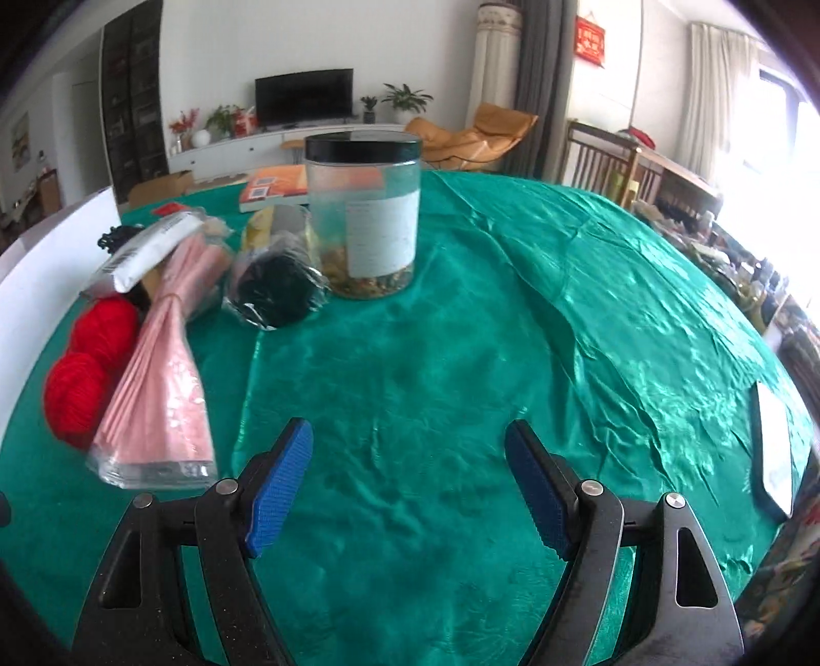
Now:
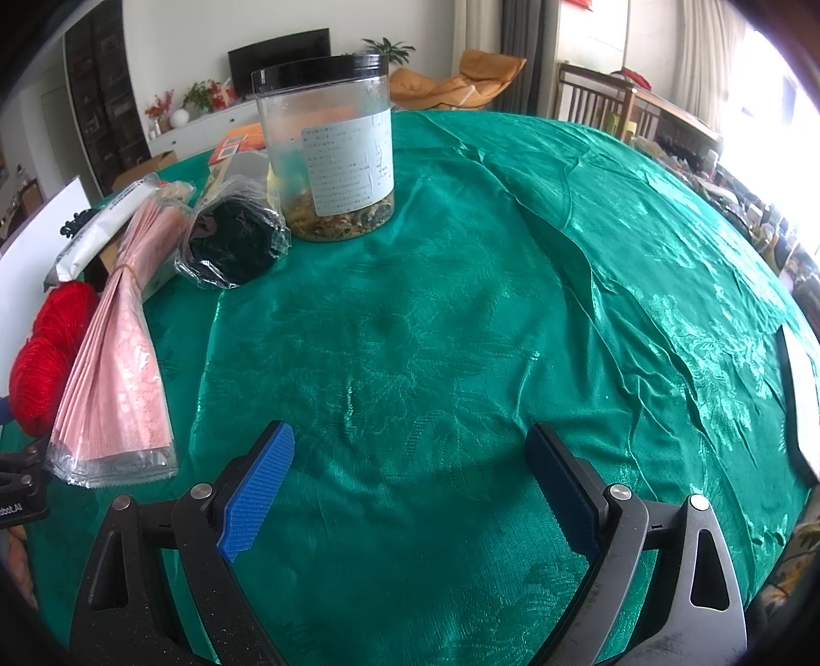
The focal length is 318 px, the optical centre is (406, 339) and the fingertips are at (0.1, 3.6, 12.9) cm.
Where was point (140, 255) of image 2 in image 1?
[187, 287]
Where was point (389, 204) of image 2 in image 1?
[410, 271]
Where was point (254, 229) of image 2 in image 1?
[297, 283]
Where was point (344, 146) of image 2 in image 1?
[379, 220]
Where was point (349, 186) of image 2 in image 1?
[380, 255]
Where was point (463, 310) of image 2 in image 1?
[467, 370]
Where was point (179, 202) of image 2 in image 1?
[220, 240]
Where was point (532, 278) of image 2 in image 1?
[526, 345]
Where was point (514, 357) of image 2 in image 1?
[507, 411]
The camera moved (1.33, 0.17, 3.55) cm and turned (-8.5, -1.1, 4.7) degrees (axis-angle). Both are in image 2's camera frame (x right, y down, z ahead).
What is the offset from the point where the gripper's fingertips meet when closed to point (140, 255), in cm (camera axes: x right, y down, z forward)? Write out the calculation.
In image 1: (187, 287)
Lens distortion: too large to triangulate
Depth by eye ≈ 13.5 cm
Right of the camera ≈ -15.9 cm
Down from the camera ≈ -5.0 cm
From the fingertips = (right, down, depth) - fingertips = (-15.9, -5.0, 13.5) - (0.1, 3.6, 12.9) = (-16.0, -8.6, 0.6) cm
Between the fingers? no
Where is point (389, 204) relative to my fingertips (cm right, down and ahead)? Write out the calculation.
In image 1: (410, 271)
Lens distortion: small
Without the rotation = (410, 271) rotated by (8.5, 1.1, -4.7) degrees = (409, 219)
Disparity in x = 409 - 389 = 20 px
Pixels from centre = 409 - 406 = 3 px
Depth = (focal length × move right - pixels from centre × move ahead) / disparity = (318 × 1.33 - 3 × 3.55) / 20 = (422.94 - 10.65) / 20 = 412.29 / 20 = 20.6 cm
Right of the camera ≈ -1.1 cm
Down from the camera ≈ -9.4 cm
From the fingertips = (right, down, depth) - fingertips = (-1.1, -9.4, 20.6) - (0.1, 3.6, 12.9) = (-1.2, -13.0, 7.7) cm
Between the fingers? no
